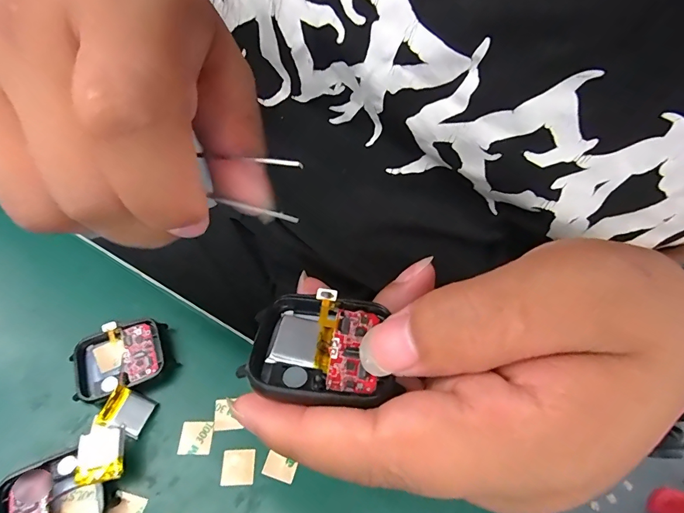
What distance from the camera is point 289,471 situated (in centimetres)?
19.0

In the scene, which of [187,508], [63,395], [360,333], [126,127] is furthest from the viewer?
[63,395]

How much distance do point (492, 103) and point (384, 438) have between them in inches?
5.75

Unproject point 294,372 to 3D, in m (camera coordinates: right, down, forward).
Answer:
(-0.014, 0.034, 0.115)

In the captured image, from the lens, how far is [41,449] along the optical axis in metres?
0.190

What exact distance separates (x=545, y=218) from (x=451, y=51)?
91 millimetres

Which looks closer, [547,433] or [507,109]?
[547,433]

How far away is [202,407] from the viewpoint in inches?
8.09

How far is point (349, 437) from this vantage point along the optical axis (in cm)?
9.8

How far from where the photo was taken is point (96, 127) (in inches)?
3.25

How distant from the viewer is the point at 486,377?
0.101 meters

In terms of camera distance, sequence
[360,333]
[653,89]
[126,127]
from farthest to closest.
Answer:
[653,89] → [360,333] → [126,127]

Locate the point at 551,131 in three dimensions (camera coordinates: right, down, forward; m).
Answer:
(0.090, -0.054, 0.169)

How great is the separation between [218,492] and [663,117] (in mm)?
248

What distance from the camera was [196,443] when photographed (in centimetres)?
19.5

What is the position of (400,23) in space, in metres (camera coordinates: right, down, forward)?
(0.026, -0.103, 0.174)

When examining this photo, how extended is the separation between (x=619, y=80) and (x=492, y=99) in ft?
0.149

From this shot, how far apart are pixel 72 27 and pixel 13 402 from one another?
19.9 cm

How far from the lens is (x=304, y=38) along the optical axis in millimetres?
211

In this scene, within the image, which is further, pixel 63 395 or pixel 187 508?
pixel 63 395

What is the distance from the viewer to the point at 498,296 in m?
0.097

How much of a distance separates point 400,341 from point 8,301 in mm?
248

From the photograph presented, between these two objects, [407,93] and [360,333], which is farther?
[407,93]
